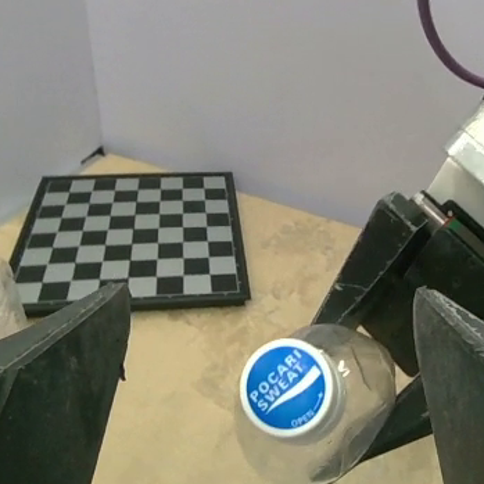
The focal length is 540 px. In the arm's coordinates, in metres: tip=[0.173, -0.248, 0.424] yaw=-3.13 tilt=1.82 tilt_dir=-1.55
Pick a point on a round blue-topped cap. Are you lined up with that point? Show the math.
Round blue-topped cap: pixel (286, 384)
Spot straight below the gripper: (266, 367)
Offset right in the image ≈ 0.006 m
Offset up in the image ≈ -0.004 m
Image right, in the arm's axes = (cos(yaw), sin(yaw)) = (cos(-3.13), sin(-3.13)) = (-1.000, -0.012)
Image up, in the arm's axes = (-sin(yaw), cos(yaw)) = (0.012, -1.000)
Move = offset right × image right + offset up × image up = 0.006 × (-1.000, -0.012) + (-0.004) × (0.012, -1.000) = (-0.006, 0.004) m
New position = tip + move = (0.173, -0.248) + (-0.006, 0.004) = (0.167, -0.244) m
Length of the move = √((-0.006)² + 0.004²) = 0.007 m
Lined up (within 0.02 m)? 0.007 < 0.02, so yes
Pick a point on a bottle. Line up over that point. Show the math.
Bottle: pixel (316, 389)
Spot straight below the gripper: (266, 367)
Offset right in the image ≈ 0.015 m
Offset up in the image ≈ -0.007 m
Image right, in the arm's axes = (cos(yaw), sin(yaw)) = (cos(-3.13), sin(-3.13)) = (-1.000, -0.012)
Image up, in the arm's axes = (-sin(yaw), cos(yaw)) = (0.012, -1.000)
Move = offset right × image right + offset up × image up = 0.015 × (-1.000, -0.012) + (-0.007) × (0.012, -1.000) = (-0.015, 0.007) m
New position = tip + move = (0.173, -0.248) + (-0.015, 0.007) = (0.158, -0.241) m
Length of the move = √((-0.015)² + 0.007²) = 0.017 m
Lined up before moving (within 0.02 m)? 0.017 < 0.02, so yes
